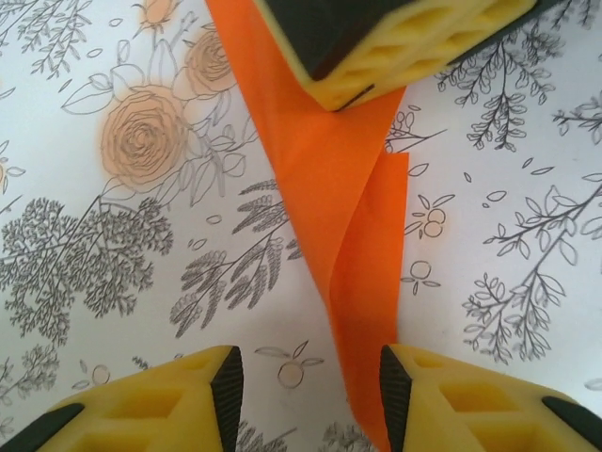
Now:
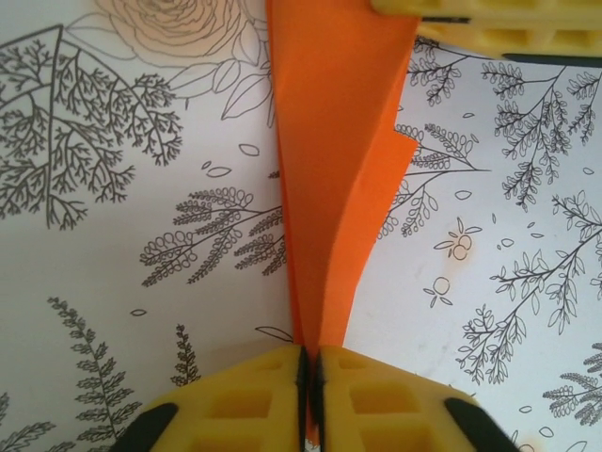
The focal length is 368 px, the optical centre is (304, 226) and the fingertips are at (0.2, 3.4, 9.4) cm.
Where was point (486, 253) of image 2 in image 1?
[470, 218]
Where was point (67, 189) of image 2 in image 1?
[124, 290]
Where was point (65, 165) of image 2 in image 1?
[120, 275]
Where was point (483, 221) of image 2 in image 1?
[454, 186]
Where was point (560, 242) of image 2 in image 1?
[586, 164]
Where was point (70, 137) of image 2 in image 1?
[118, 258]
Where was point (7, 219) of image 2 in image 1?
[104, 318]
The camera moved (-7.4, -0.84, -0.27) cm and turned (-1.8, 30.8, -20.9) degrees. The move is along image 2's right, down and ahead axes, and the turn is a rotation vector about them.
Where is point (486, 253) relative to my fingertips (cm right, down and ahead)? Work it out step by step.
Match in image 1: (470, 218)
Lens distortion: small
Without the rotation = (470, 218) rotated by (1.8, -30.8, 20.9) degrees = (261, 228)
Parallax in x = 261 − 486 = -225 px
Pixels from centre = 261 − 304 = -43 px
Depth = (focal length × move right − pixels from centre × move ahead) / parallax = (368 × (-7.4) − (-43) × (-0.27)) / (-225) = (-2723.2 − 11.61) / (-225) = -2734.81 / (-225) = 12.2 cm
Right of the camera = (x − centre x) × depth / focal length = (486 − 304) × 12.2 / 368 = 6.0 cm
Down from the camera = (y − centre y) × depth / focal length = (253 − 226) × 12.2 / 368 = 0.9 cm
From the fingertips = (right, down, depth) − fingertips = (6.0, 0.9, 12.2) − (0.2, 3.4, 9.4) = (5.8, -2.5, 2.8) cm
Between the fingers? no
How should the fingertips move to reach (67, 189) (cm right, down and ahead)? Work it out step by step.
Match in image 1: (124, 290)
Lens distortion: small
Without the rotation = (124, 290) rotated by (1.8, -30.8, 20.9) degrees = (-274, 151)
Parallax in x = -274 − 67 = -341 px
Pixels from centre = -274 − 304 = -578 px
Depth = (focal length × move right − pixels from centre × move ahead) / parallax = (368 × (-7.4) − (-578) × (-0.27)) / (-341) = (-2723.2 − 156.06) / (-341) = -2879.26 / (-341) = 8.4 cm
Right of the camera = (x − centre x) × depth / focal length = (67 − 304) × 8.4 / 368 = -5.4 cm
Down from the camera = (y − centre y) × depth / focal length = (189 − 226) × 8.4 / 368 = -0.8 cm
From the fingertips = (right, down, depth) − fingertips = (-5.4, -0.8, 8.4) − (0.2, 3.4, 9.4) = (-5.6, -4.2, -1.0) cm
Between the fingers? no
